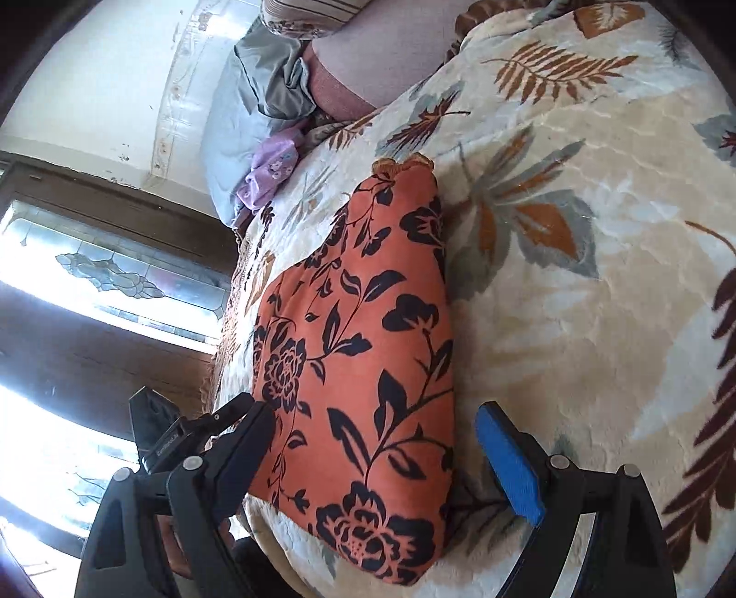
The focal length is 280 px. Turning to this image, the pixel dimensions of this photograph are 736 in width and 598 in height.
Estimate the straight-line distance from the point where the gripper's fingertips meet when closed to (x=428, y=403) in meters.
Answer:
0.026

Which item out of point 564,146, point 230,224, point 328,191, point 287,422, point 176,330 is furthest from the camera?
point 176,330

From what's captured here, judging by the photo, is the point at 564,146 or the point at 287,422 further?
the point at 287,422

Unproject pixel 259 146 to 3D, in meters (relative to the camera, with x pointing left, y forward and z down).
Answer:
(0.254, 0.508, -0.397)

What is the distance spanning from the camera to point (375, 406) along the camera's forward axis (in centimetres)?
14.2

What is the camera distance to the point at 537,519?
0.054m

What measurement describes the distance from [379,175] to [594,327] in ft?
0.622

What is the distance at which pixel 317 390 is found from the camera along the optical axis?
0.192 m

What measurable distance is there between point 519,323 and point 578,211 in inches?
3.16

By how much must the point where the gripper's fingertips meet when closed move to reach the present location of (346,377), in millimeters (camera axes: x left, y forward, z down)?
(17, 40, -4)

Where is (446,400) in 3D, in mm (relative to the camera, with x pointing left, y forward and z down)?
(-37, 137, 39)

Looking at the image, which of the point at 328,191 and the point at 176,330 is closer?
the point at 328,191

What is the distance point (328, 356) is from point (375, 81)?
1.563 ft

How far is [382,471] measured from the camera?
12.9cm

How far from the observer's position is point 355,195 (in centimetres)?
22.5

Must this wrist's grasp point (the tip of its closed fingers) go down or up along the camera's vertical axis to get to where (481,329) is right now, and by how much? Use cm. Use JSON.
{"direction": "up", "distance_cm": 3.3}

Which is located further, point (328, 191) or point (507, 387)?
point (328, 191)

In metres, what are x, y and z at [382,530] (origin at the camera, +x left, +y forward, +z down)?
(-0.005, 0.118, 0.106)

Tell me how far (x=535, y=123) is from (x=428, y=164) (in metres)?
0.099

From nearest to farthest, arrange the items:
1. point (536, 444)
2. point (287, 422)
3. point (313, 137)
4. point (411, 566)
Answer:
1. point (536, 444)
2. point (411, 566)
3. point (287, 422)
4. point (313, 137)

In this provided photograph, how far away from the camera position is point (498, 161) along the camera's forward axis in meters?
0.179

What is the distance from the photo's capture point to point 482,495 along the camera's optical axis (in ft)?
0.407

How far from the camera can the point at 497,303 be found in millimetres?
158

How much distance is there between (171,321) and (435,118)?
3.721ft

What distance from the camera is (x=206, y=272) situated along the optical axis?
1054mm

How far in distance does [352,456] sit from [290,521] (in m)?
0.188

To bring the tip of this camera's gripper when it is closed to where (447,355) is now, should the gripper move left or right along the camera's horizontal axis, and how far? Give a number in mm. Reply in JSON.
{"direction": "right", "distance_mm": 38}
